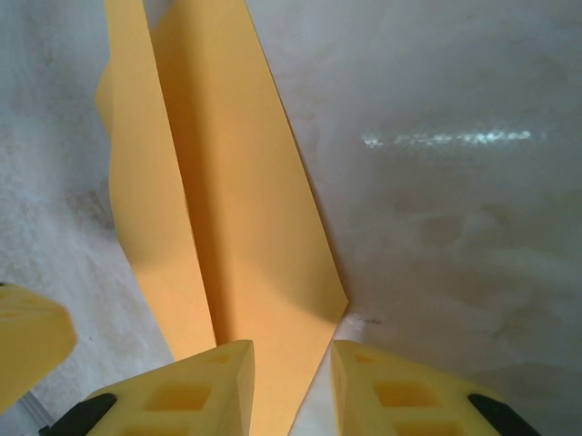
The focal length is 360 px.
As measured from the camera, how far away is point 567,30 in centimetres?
5.4

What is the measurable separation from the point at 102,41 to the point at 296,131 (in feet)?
0.320

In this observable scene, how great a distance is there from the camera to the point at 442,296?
7.7 cm

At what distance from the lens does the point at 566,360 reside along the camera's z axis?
0.215 feet

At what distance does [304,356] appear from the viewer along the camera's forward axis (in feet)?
0.359

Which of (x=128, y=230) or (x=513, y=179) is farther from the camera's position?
(x=128, y=230)

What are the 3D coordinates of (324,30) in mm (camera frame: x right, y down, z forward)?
(7, -42, 78)

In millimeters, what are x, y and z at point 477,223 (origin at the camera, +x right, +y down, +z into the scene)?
(36, 0, 69)

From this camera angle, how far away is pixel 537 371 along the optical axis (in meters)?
0.069

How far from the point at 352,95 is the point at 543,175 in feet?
0.131

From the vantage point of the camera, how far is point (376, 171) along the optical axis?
0.260 ft

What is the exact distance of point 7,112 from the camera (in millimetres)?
223

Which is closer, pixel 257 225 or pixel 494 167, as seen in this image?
pixel 494 167

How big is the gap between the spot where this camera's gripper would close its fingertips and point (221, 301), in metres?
0.044

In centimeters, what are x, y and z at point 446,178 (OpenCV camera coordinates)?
(3.1, -0.9, 7.1)

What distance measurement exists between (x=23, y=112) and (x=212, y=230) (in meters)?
0.169

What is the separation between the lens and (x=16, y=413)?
56.0 cm

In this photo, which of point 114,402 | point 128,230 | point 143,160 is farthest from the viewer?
point 128,230

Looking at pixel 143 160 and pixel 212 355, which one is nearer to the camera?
pixel 212 355

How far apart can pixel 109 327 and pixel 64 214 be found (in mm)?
72

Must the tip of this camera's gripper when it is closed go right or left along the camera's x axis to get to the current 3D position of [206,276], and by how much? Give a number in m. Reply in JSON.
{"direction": "left", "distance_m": 0.031}

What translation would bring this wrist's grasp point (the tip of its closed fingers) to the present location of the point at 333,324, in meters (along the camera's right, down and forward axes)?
(0.011, -0.007, 0.006)

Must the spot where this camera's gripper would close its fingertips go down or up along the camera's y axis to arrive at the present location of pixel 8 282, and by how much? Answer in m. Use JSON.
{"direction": "down", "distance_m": 0.025}

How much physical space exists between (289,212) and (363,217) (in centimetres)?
2.2

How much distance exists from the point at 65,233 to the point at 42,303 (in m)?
0.109

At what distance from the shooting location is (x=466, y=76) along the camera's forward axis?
0.064 meters

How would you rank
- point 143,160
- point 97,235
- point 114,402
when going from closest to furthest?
point 114,402, point 143,160, point 97,235
